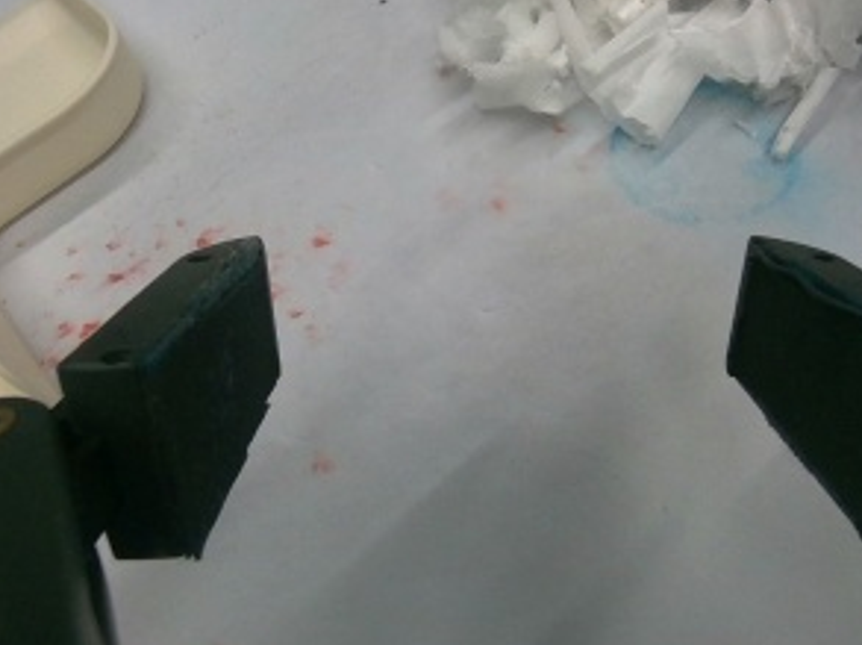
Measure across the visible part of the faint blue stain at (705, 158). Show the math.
Real span ≈ 4.0 cm
Opposite edges: (623, 189), (772, 134)
Span in the image = √((772 − 623)² + (189 − 134)²) = 159 px
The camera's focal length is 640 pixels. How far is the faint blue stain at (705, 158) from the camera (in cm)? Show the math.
Distance from the camera = focal length × real span / span in the image = 640 × 4.0 / 159 = 16.1 cm
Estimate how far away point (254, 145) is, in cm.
18.3
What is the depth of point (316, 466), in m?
0.132
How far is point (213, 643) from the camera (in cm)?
11.8
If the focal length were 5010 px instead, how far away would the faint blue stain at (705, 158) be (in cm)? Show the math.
Distance from the camera = focal length × real span / span in the image = 5010 × 4.0 / 159 = 126.0 cm
